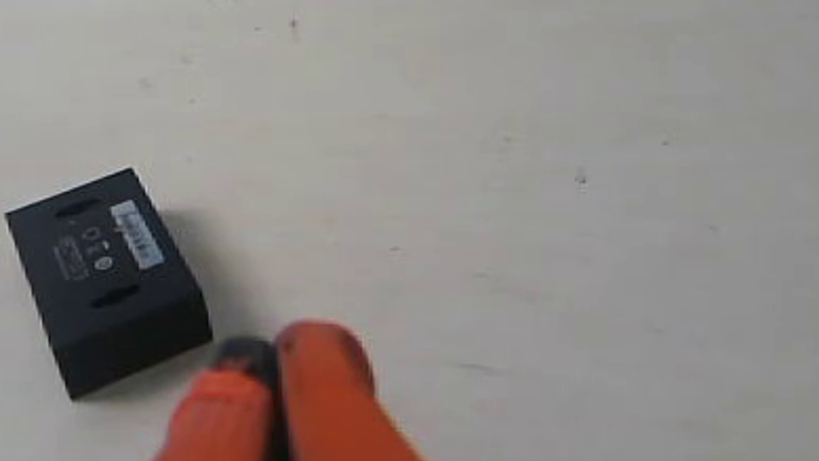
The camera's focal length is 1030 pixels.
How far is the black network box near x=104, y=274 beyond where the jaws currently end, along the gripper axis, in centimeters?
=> Around 22.7 centimeters.
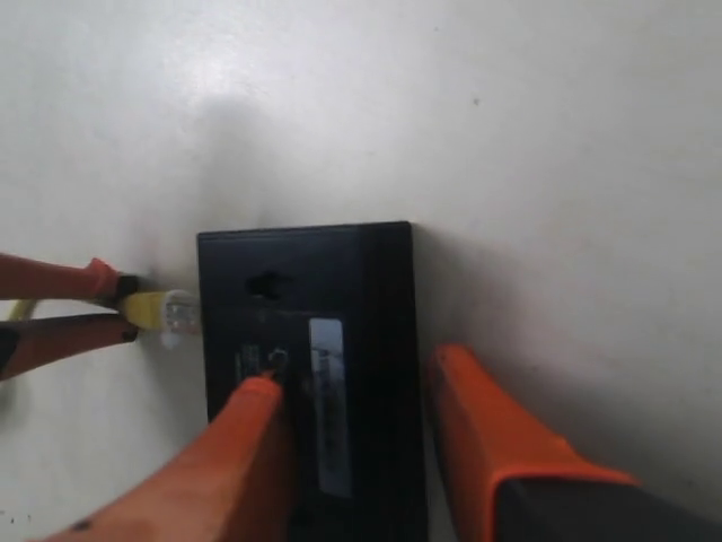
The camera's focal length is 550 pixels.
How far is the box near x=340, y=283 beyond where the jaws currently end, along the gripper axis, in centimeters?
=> Around 1.4 centimeters.
